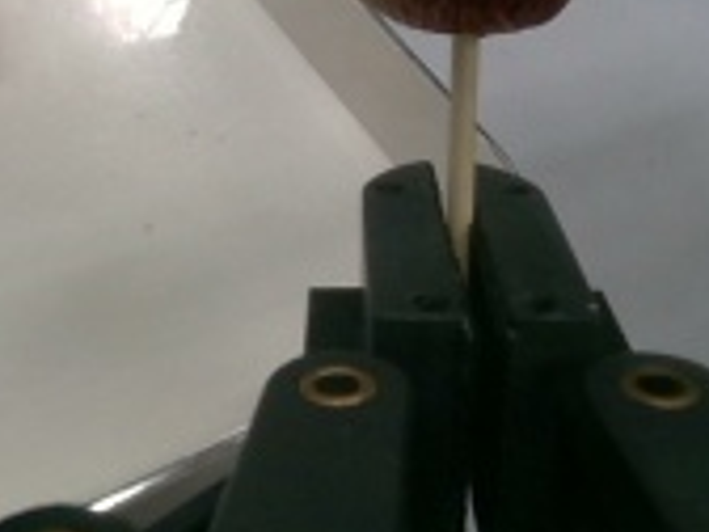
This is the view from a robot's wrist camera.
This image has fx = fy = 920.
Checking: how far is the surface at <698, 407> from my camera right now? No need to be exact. Approximately 7 centimeters.
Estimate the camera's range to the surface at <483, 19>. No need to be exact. Maybe 8 centimeters.
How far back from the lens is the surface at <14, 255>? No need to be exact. 15 centimeters or so.
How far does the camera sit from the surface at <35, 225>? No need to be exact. About 15 centimeters.
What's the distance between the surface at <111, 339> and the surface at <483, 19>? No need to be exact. Somewhere around 9 centimeters.
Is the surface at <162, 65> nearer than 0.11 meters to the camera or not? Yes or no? No
